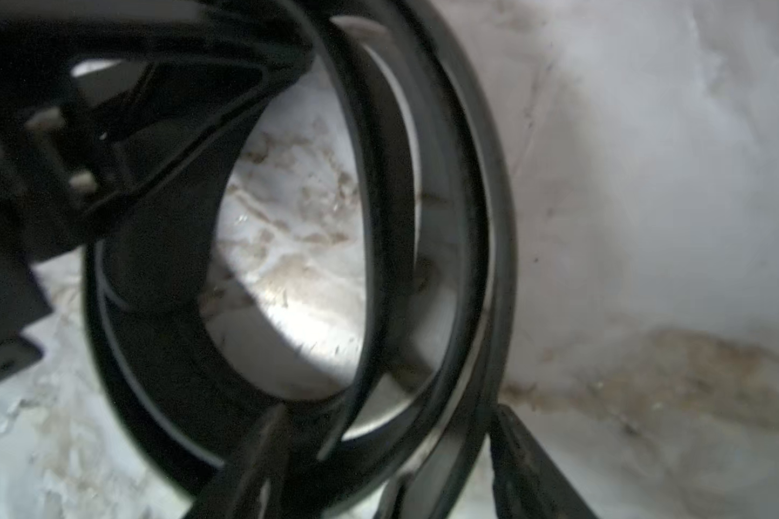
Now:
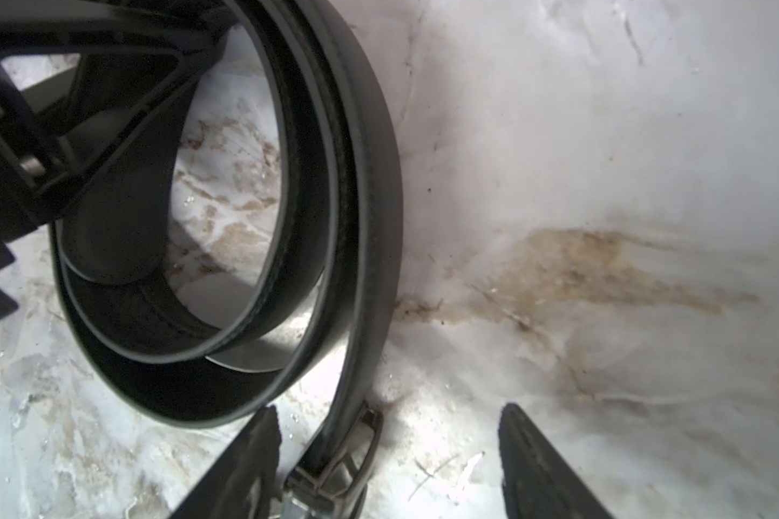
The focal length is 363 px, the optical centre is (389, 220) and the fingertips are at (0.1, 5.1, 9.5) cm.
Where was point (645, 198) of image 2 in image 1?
out of view
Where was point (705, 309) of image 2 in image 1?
out of view
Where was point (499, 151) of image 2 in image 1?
[627, 231]
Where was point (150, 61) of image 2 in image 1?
[232, 71]
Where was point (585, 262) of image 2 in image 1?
[715, 373]
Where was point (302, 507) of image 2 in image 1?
out of view
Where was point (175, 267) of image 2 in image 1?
[214, 290]
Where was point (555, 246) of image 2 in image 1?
[681, 349]
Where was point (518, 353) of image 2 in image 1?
[620, 458]
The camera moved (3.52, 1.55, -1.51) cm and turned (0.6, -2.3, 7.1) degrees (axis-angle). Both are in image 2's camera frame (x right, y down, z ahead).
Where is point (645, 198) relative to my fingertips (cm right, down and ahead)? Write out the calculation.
Match in image 1: out of view, so can't triangulate
Depth by eye ≈ 9.9 cm
Right of the camera = (x − centre x) × depth ÷ focal length = (645 − 389) × 9.9 ÷ 363 = 7.0 cm
Down from the camera = (y − centre y) × depth ÷ focal length = (198 − 220) × 9.9 ÷ 363 = -0.6 cm
Offset = (right, down, depth) − fingertips = (7.0, -0.6, 9.9) − (0.1, 5.1, 9.5) = (6.9, -5.7, 0.4) cm
Would the fingertips close on that exact spot? no
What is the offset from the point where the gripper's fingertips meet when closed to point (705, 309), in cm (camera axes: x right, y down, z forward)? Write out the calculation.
Match in image 1: out of view, so can't triangulate
Depth by eye ≈ 9.6 cm
Right of the camera ≈ 8.4 cm
Down from the camera ≈ 2.2 cm
Offset = (right, down, depth) − fingertips = (8.4, 2.2, 9.6) − (0.1, 5.1, 9.5) = (8.3, -2.9, 0.1) cm
Would the fingertips close on that exact spot? no
